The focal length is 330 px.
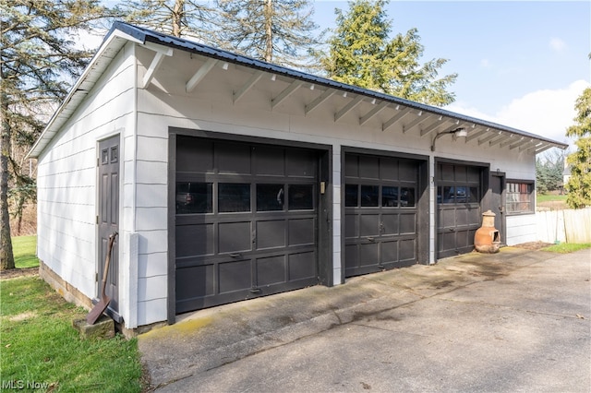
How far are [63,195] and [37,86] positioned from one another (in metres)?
4.82

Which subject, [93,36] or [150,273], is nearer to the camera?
[150,273]

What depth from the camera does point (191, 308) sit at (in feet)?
13.1

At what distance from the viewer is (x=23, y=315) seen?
455 centimetres

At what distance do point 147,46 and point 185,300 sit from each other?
2.78 meters

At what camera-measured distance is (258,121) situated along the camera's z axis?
4488 millimetres

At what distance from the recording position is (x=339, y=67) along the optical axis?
15453mm

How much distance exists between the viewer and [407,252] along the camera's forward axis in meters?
6.77

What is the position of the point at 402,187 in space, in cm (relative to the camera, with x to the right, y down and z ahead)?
(217, -18, 670)

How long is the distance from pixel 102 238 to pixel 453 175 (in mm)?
7335

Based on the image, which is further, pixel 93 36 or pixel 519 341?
pixel 93 36

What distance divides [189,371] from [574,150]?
17324 mm

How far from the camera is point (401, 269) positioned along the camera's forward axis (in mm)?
6434

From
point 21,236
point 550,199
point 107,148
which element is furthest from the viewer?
point 550,199

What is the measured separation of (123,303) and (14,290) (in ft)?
15.0

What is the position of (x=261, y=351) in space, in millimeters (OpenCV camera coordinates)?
(-317, 1456, 3102)

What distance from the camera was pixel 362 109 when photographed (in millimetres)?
5621

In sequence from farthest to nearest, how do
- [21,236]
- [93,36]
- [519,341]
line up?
1. [21,236]
2. [93,36]
3. [519,341]

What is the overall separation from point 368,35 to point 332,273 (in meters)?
13.9

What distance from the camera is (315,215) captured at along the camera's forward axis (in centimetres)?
528

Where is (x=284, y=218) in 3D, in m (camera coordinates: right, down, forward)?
(-0.16, 0.32, 4.91)

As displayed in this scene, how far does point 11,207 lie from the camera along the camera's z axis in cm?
1162

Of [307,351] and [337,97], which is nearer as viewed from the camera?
[307,351]
